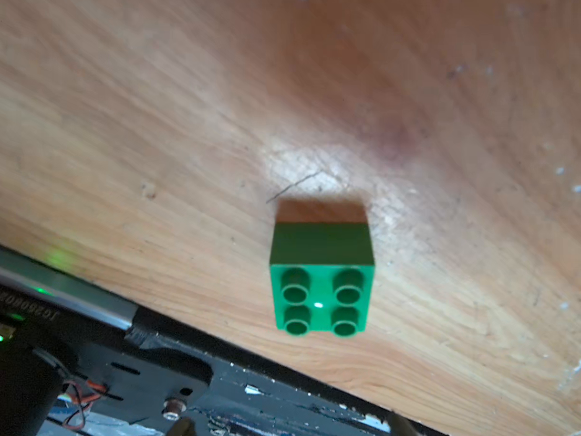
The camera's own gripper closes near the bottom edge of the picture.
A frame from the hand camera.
- The green brick — how much sideways and how much up or down to line up?
a: 1.1 centimeters right and 3.6 centimeters up
b: 1.1 centimeters right and 3.6 centimeters down
- a
- What's the along-axis gap between the gripper tips and the green brick?
a: 3.7 centimeters
b: 2.1 centimeters
- b
